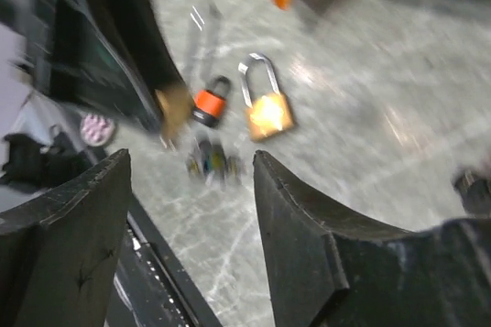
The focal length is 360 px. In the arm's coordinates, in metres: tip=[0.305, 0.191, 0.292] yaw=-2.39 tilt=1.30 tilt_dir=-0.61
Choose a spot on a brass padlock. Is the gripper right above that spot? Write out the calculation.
Brass padlock: pixel (269, 117)
Going straight down, the gripper lands at: (369, 209)
Gap right in the picture ≈ -0.094 m
Gap up in the picture ≈ 0.111 m
Picture right, in the arm's axes = (cos(yaw), sin(yaw)) = (cos(-2.39), sin(-2.39)) = (-0.731, -0.683)
Picture up, in the arm's axes = (-sin(yaw), cos(yaw)) = (0.683, -0.731)
Move = gap right · picture right + gap up · picture up = -0.094 · (-0.731, -0.683) + 0.111 · (0.683, -0.731) = (0.145, -0.017) m
Goal = tip + move = (0.305, 0.191) + (0.145, -0.017) = (0.450, 0.174) m
Distance to move = √(0.145² + (-0.017)²) = 0.146 m
Lined up (within 0.02 m)? 0.146 ≥ 0.02, so no
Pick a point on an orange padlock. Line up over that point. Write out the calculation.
Orange padlock: pixel (209, 102)
Going straight down, the gripper lands at: (369, 209)
Gap right in the picture ≈ -0.180 m
Gap up in the picture ≈ 0.150 m
Picture right, in the arm's axes = (cos(yaw), sin(yaw)) = (cos(-2.39), sin(-2.39)) = (-0.731, -0.683)
Picture up, in the arm's axes = (-sin(yaw), cos(yaw)) = (0.683, -0.731)
Move = gap right · picture right + gap up · picture up = -0.180 · (-0.731, -0.683) + 0.150 · (0.683, -0.731) = (0.234, 0.013) m
Goal = tip + move = (0.305, 0.191) + (0.234, 0.013) = (0.539, 0.204) m
Distance to move = √(0.234² + 0.013²) = 0.234 m
Lined up already (within 0.02 m)? 0.234 ≥ 0.02, so no
